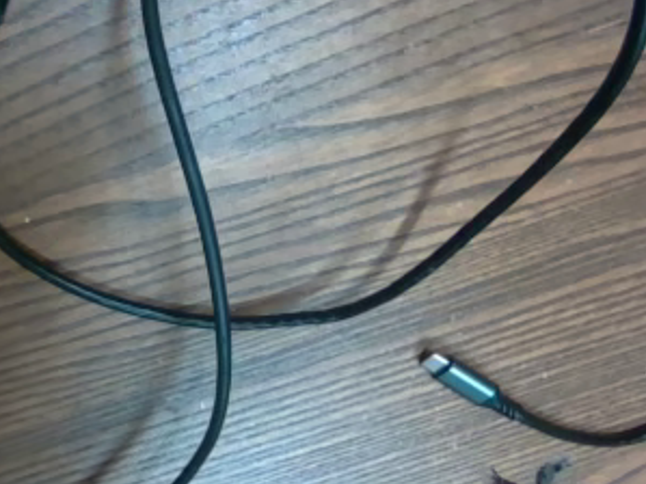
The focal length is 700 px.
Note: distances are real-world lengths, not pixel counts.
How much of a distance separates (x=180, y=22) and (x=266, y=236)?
73 mm

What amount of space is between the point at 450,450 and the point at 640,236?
0.340 feet

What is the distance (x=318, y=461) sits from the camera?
0.845 ft

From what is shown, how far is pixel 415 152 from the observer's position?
0.801ft

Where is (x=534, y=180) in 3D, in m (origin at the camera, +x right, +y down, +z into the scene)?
(0.071, -0.021, 0.259)

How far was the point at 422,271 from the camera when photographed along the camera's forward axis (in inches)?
9.93

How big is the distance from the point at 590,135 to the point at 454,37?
0.201ft

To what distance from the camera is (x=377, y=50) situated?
23.3 cm

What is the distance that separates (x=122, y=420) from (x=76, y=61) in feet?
0.39

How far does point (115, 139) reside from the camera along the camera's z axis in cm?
21.3

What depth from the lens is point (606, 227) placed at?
272mm

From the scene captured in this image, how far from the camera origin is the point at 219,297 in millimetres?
222

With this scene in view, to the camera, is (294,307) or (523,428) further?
(523,428)

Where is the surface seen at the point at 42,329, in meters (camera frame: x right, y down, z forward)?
(-0.092, 0.029, 0.218)

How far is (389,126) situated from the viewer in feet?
0.79

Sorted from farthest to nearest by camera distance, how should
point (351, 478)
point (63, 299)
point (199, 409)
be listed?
point (351, 478) > point (199, 409) > point (63, 299)

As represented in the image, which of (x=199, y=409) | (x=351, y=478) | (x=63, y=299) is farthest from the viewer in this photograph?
(x=351, y=478)

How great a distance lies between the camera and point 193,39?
0.21 metres

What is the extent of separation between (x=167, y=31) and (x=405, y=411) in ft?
0.51

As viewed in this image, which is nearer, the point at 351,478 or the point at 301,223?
the point at 301,223

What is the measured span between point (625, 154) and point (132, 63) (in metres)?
0.17

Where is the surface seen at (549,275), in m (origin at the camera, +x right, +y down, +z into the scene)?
(0.079, 0.012, 0.269)
